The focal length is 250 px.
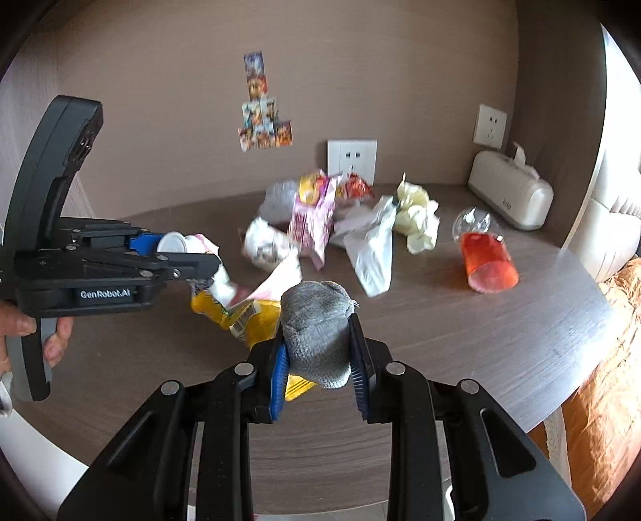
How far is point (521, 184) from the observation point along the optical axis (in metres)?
0.291

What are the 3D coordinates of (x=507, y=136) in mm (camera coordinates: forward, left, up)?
(362, -408, 276)

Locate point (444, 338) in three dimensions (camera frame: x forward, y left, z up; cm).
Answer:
(19.4, -11.2, -6.8)

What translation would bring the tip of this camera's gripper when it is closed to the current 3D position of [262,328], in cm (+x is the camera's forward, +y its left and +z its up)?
(3.6, 4.1, -0.9)

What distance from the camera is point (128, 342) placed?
0.618ft

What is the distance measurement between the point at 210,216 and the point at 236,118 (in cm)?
16.1

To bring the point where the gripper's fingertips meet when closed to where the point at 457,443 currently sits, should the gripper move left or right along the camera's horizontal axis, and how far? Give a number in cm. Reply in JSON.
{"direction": "right", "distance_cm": 3.9}

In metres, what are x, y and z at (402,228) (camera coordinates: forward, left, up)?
(0.285, -0.100, 0.042)

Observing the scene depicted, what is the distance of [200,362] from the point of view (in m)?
0.182

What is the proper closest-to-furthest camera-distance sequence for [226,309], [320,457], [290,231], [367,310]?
[320,457]
[226,309]
[367,310]
[290,231]

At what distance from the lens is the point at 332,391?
16.6cm

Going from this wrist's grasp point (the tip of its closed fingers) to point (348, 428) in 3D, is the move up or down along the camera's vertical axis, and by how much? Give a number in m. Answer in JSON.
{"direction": "down", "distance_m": 0.080}

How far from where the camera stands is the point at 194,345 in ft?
0.636

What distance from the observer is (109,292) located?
84 mm

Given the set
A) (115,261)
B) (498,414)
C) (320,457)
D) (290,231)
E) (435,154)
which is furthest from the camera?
(435,154)

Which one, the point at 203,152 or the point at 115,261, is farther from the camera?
the point at 203,152

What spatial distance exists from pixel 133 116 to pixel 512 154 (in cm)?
73.9

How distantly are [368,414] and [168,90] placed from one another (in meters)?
0.450

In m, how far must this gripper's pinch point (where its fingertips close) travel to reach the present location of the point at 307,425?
0.080

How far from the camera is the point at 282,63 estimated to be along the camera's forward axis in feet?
0.889

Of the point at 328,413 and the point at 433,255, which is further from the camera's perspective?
the point at 433,255

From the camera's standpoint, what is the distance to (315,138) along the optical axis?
0.363 m

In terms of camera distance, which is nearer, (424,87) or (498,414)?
(498,414)

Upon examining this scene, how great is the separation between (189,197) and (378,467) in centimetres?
46.9

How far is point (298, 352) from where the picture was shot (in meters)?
0.097

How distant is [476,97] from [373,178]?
0.278 metres

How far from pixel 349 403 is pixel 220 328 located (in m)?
0.131
